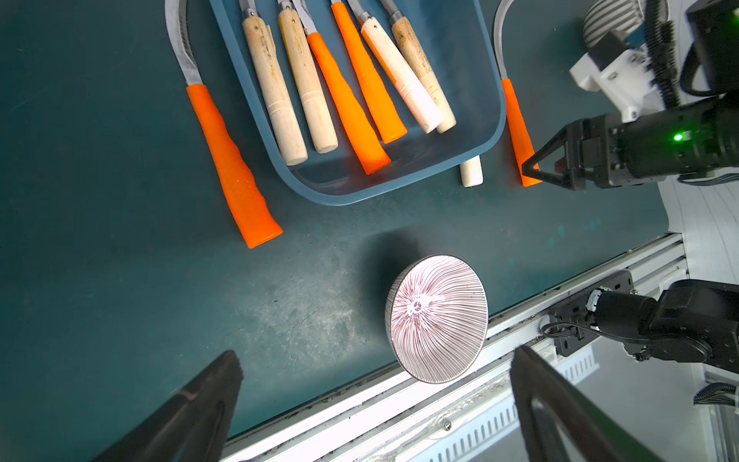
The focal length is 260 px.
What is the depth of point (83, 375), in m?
0.20
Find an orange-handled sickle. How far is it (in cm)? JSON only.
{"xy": [383, 111], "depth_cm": 27.5}
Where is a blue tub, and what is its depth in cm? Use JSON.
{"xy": [329, 180], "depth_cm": 26.7}
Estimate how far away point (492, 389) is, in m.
0.33
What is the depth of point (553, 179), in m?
0.30
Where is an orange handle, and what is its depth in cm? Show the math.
Position in the image: (258, 225)
Edge pixels: (188, 94), (266, 241)
Apparent span = √((266 − 188)² + (241 − 94)²) = 166 px
Real span ≈ 14.1 cm
Depth = focal length × real span / apparent span = 260 × 14.1 / 166 = 22.1 cm
